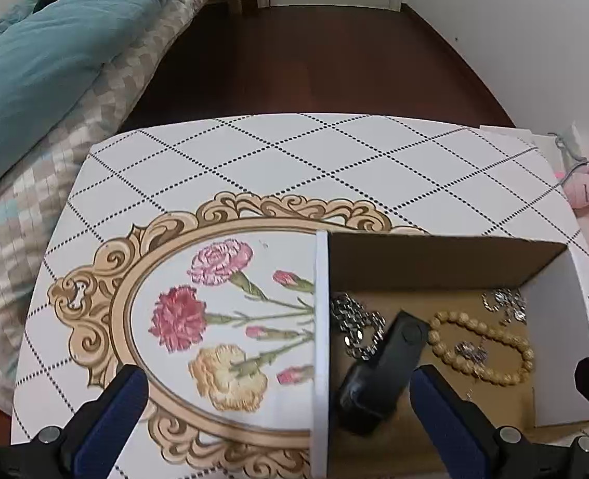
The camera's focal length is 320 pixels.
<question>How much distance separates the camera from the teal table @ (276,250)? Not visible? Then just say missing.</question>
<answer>missing</answer>
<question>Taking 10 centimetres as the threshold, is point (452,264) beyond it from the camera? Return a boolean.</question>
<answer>true</answer>
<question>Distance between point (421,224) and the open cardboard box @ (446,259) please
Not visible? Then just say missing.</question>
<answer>7.4 centimetres</answer>
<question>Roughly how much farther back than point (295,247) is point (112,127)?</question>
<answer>15.5 centimetres</answer>
